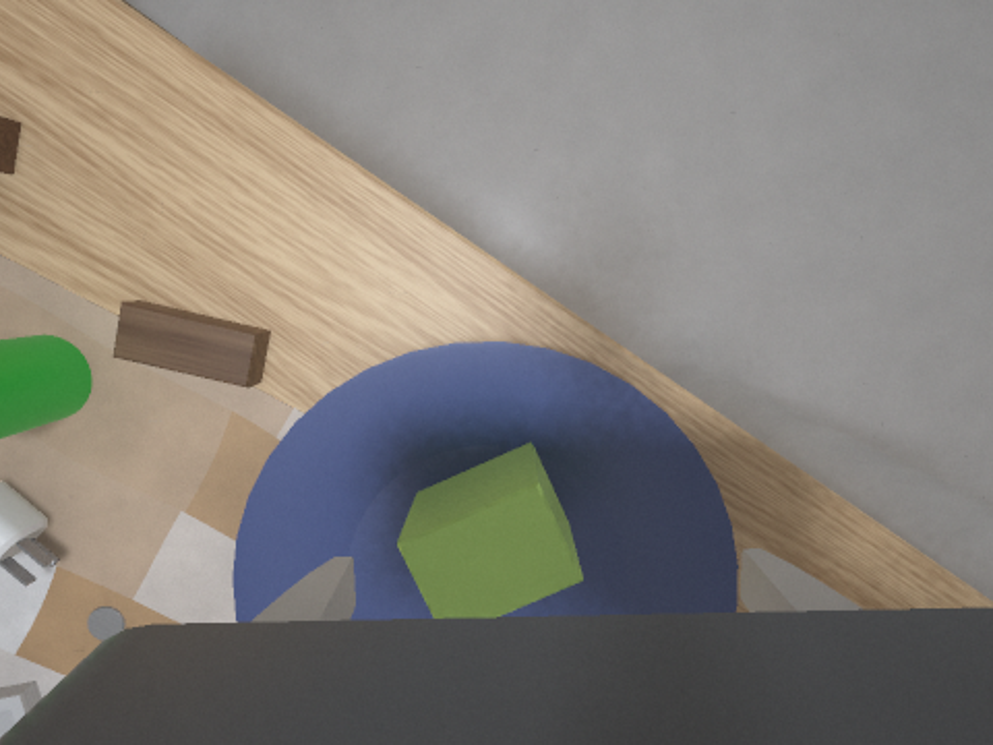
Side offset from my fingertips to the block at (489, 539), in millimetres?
For the block at (489, 539): 17 mm left.
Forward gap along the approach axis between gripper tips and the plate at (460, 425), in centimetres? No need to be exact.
Estimated 15 cm.
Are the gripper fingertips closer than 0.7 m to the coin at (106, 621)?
Yes
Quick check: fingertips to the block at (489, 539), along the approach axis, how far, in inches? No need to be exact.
The block at (489, 539): 4 in.
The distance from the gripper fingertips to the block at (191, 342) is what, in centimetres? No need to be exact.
Around 21 cm to the block at (191, 342).
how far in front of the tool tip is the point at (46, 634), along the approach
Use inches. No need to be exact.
6 in or so.
